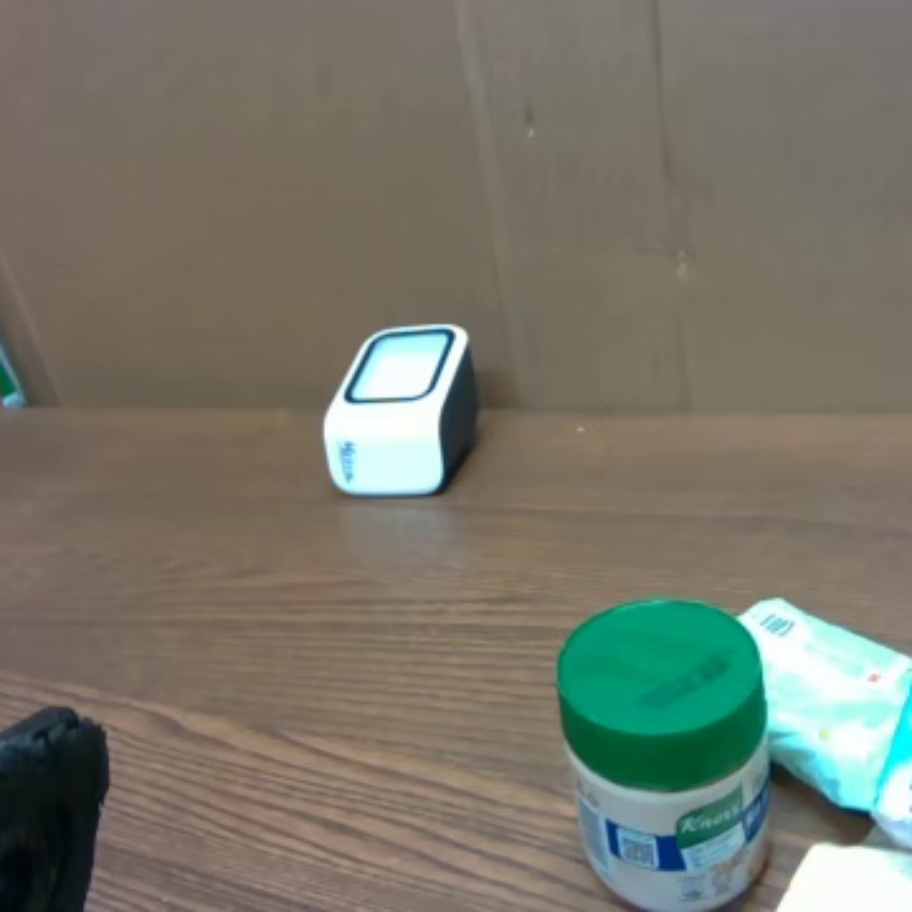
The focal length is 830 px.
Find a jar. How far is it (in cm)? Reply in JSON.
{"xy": [662, 685], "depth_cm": 25.2}
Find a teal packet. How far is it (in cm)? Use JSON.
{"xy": [834, 675], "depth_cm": 32.5}
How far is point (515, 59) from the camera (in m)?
0.578
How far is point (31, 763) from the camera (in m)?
0.081
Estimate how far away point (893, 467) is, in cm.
51.1
